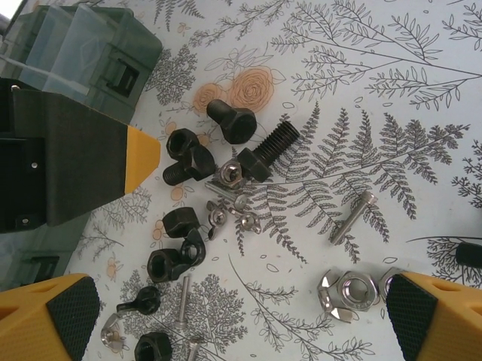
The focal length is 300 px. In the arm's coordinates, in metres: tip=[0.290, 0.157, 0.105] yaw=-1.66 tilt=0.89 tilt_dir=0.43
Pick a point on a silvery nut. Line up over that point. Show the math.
Silvery nut: pixel (339, 302)
Where the gripper would land: (323, 277)
Offset right in the image ≈ 0.007 m
Offset up in the image ≈ -0.012 m
Image right, in the arm's axes = (cos(yaw), sin(yaw)) = (cos(-1.66), sin(-1.66)) = (-0.089, -0.996)
Image up, in the arm's axes = (-sin(yaw), cos(yaw)) = (0.996, -0.089)
Move = offset right × image right + offset up × image up = 0.007 × (-0.089, -0.996) + (-0.012) × (0.996, -0.089) = (-0.013, -0.006) m
Target = tip + move = (0.290, 0.157) + (-0.013, -0.006) = (0.277, 0.151) m
Distance to move = √((-0.013)² + (-0.006)²) = 0.014 m
Lined up before moving (within 0.02 m)? 0.014 < 0.02, so yes
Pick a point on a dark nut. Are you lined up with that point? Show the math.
Dark nut: pixel (183, 139)
Where the gripper would land: (323, 277)
Offset right in the image ≈ -0.101 m
Offset up in the image ≈ 0.102 m
Image right, in the arm's axes = (cos(yaw), sin(yaw)) = (cos(-1.66), sin(-1.66)) = (-0.089, -0.996)
Image up, in the arm's axes = (-sin(yaw), cos(yaw)) = (0.996, -0.089)
Move = offset right × image right + offset up × image up = -0.101 × (-0.089, -0.996) + 0.102 × (0.996, -0.089) = (0.111, 0.092) m
Target = tip + move = (0.290, 0.157) + (0.111, 0.092) = (0.401, 0.249) m
Distance to move = √(0.111² + 0.092²) = 0.144 m
Lined up (within 0.02 m)? 0.144 ≥ 0.02, so no
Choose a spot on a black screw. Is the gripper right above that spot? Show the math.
Black screw: pixel (238, 124)
Where the gripper would land: (323, 277)
Offset right in the image ≈ -0.045 m
Offset up in the image ≈ 0.098 m
Image right, in the arm's axes = (cos(yaw), sin(yaw)) = (cos(-1.66), sin(-1.66)) = (-0.089, -0.996)
Image up, in the arm's axes = (-sin(yaw), cos(yaw)) = (0.996, -0.089)
Move = offset right × image right + offset up × image up = -0.045 × (-0.089, -0.996) + 0.098 × (0.996, -0.089) = (0.102, 0.036) m
Target = tip + move = (0.290, 0.157) + (0.102, 0.036) = (0.392, 0.193) m
Distance to move = √(0.102² + 0.036²) = 0.108 m
Lined up (within 0.02 m)? 0.108 ≥ 0.02, so no
